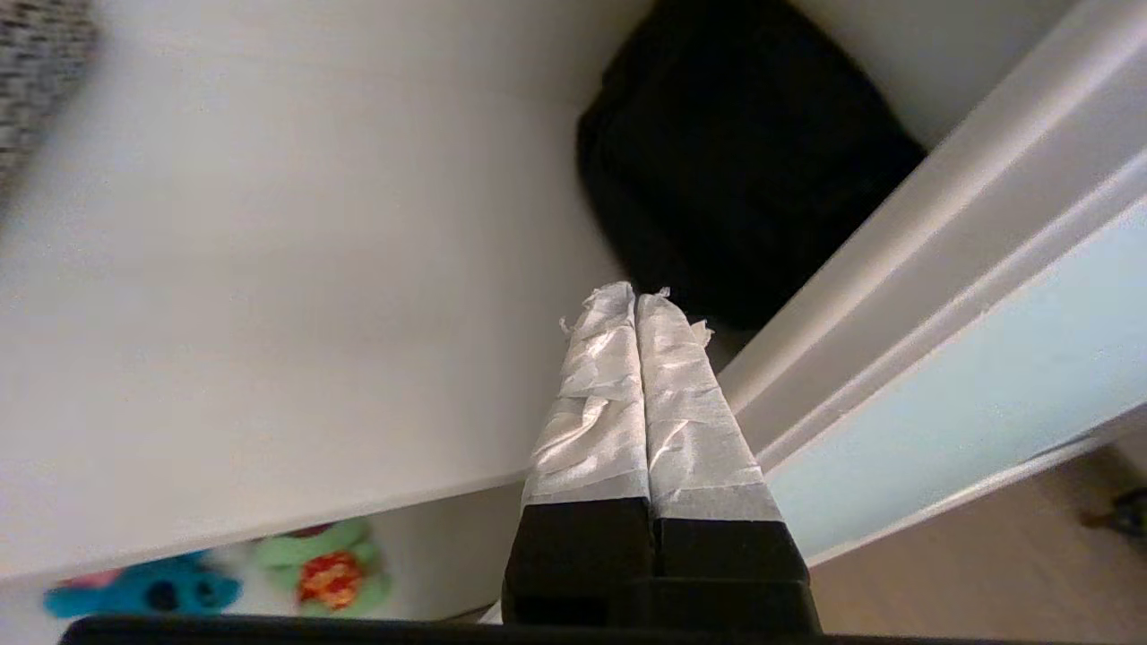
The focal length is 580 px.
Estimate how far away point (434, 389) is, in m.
0.439
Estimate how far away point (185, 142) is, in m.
0.521
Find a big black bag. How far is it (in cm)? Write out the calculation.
Location: (744, 151)
Edges: (617, 260), (830, 38)
Size in the image = √((830 - 617)² + (260 - 38)²) = 308 px
True size ≈ 28.3 cm
Depth = focal length × true size / size in the image = 580 × 28.3 / 308 = 53.3 cm
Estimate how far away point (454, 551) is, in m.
0.796
